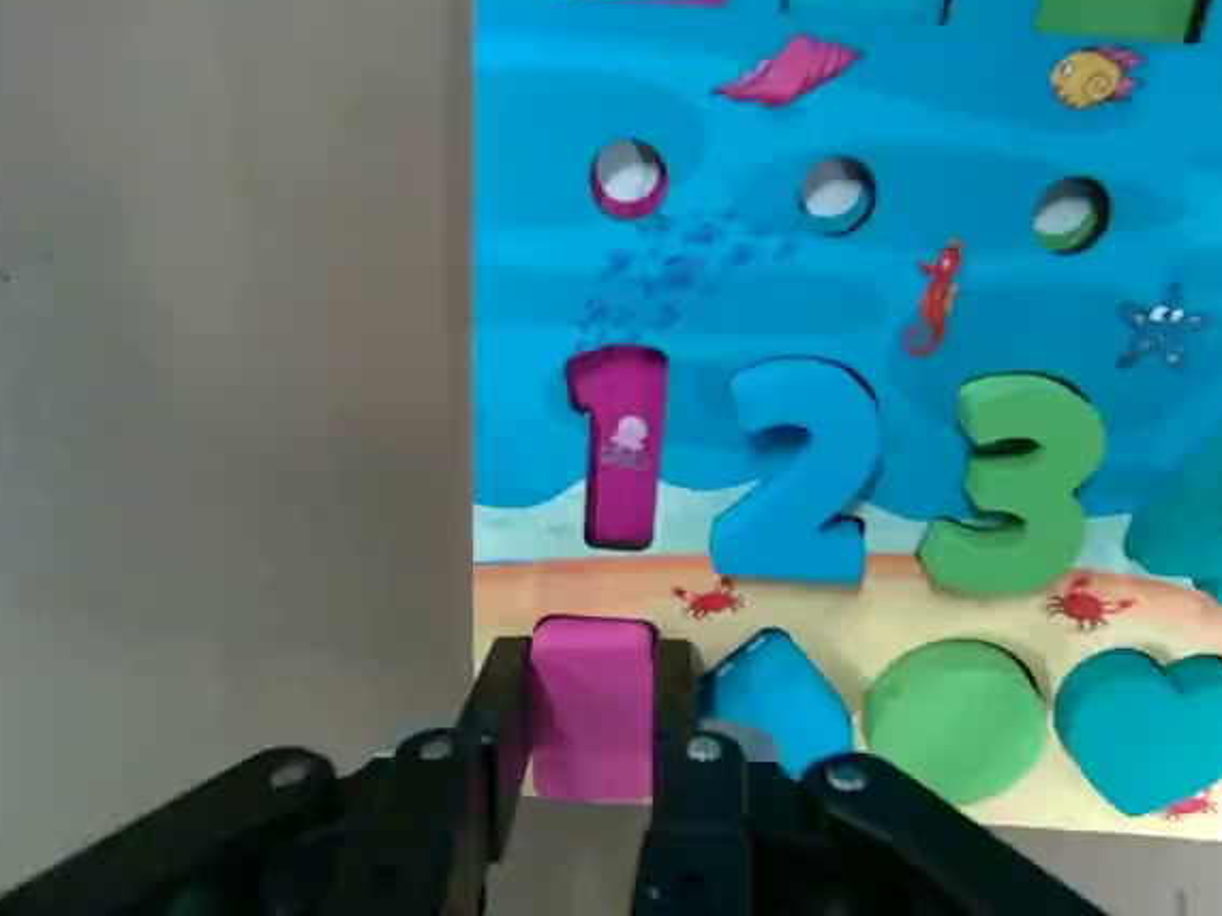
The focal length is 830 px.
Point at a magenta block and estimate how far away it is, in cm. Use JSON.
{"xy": [589, 664], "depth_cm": 14.3}
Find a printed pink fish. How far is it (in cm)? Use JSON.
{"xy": [810, 60], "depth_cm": 11.5}
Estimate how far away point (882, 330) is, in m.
0.128
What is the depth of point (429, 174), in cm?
13.5
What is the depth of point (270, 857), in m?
0.097
